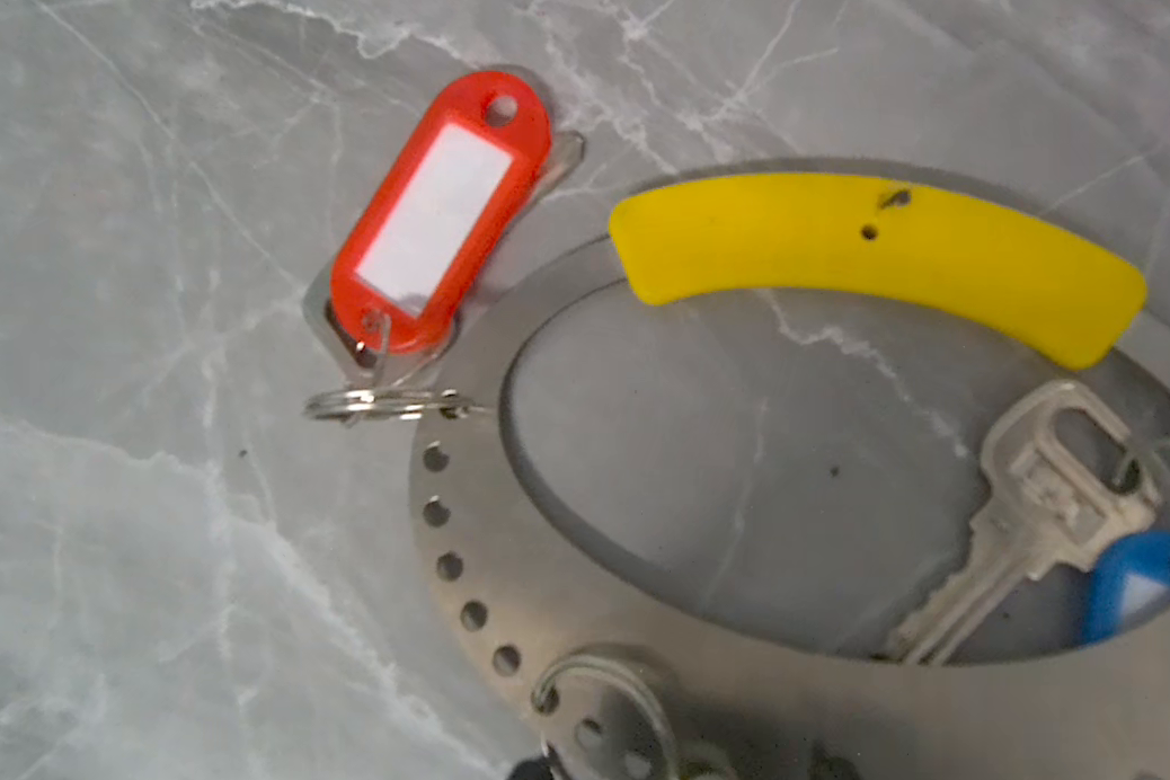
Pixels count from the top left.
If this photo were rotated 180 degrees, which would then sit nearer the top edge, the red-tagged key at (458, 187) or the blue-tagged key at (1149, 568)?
The blue-tagged key.

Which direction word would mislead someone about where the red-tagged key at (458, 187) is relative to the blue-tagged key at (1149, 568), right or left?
Right.

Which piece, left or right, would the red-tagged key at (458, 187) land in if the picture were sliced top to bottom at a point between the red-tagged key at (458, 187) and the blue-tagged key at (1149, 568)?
Left.

